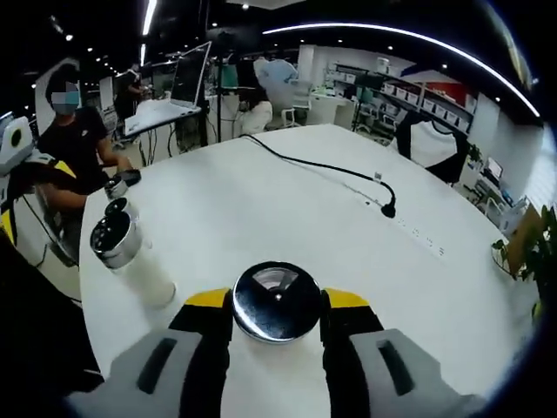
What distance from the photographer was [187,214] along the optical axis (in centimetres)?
30.8

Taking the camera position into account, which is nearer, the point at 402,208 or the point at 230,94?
the point at 402,208

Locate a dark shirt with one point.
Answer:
[77,144]

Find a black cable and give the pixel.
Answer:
(313, 165)

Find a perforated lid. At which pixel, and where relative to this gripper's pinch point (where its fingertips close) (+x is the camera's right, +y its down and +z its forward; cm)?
(129, 255), offset (-13.7, -1.5, -1.2)

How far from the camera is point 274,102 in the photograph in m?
1.994

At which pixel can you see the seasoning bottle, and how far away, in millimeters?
(277, 301), 96 millimeters

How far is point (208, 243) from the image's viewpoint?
0.871 feet

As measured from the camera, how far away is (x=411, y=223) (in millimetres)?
342

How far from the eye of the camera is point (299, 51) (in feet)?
13.592

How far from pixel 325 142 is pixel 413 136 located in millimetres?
591

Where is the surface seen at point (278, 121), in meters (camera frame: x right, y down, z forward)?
(0.029, -1.051, 2.042)

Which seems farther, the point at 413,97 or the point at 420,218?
the point at 413,97

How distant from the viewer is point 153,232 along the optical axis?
0.868ft

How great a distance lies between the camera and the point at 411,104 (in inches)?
116.25

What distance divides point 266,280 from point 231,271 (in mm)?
146

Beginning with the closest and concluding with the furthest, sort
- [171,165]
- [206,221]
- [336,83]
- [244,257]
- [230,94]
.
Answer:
[244,257] → [206,221] → [171,165] → [230,94] → [336,83]

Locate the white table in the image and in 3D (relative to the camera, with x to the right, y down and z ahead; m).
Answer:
(287, 218), at (0.020, 0.017, 0.325)

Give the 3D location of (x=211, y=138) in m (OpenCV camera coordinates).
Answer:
(-0.770, -0.828, 1.948)

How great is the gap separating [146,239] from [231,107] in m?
1.928

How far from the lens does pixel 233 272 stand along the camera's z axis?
233mm

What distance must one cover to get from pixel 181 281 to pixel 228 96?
2005mm
